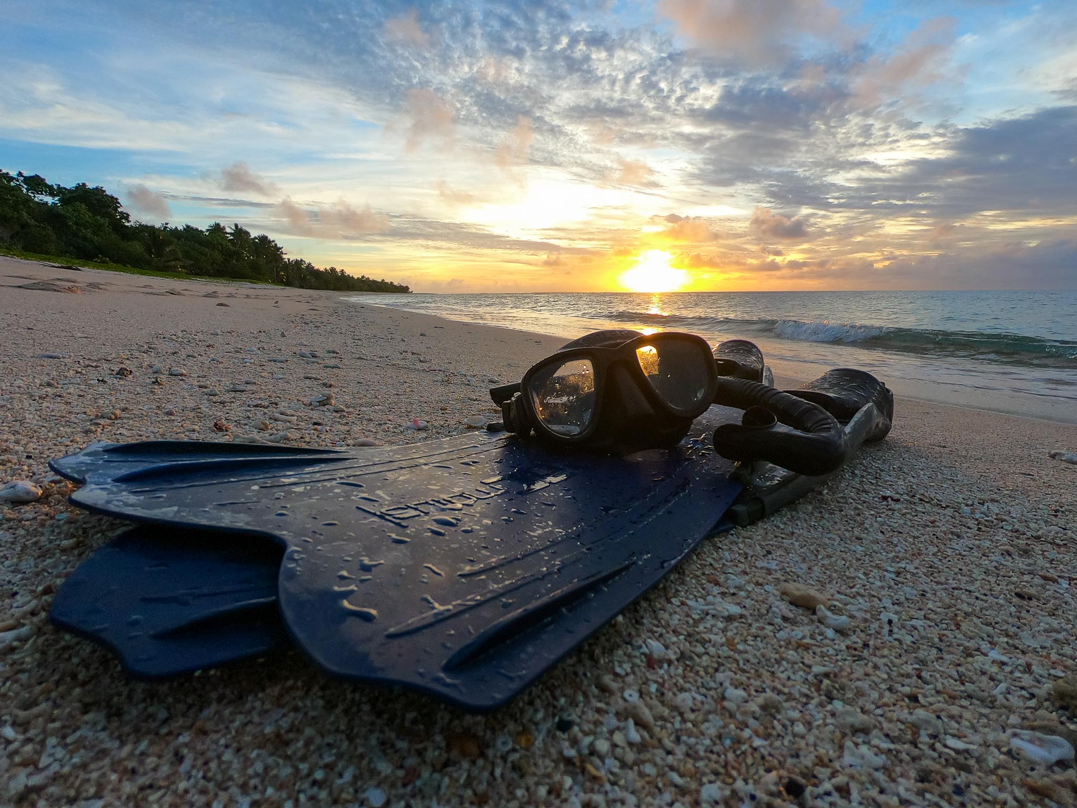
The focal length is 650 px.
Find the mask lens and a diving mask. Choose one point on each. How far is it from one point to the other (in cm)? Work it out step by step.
Mask lens: pixel (565, 396), depth ~ 51.4 cm
Diving mask: pixel (615, 392), depth ~ 49.0 cm
Difference across the image ~ 3.7 cm
Depth difference = 51.4 - 49.0 = 2.4 cm
Total distance = sqrt(difference across the image**2 + depth difference**2) = sqrt(3.7**2 + 2.4**2) = 4.4 cm
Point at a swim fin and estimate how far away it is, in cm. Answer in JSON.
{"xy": [423, 542], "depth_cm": 34.3}
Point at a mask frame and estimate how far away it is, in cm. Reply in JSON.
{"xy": [603, 387], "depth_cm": 48.8}
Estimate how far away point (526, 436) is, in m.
0.53
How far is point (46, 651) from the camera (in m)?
0.28
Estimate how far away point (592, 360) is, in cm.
49.0
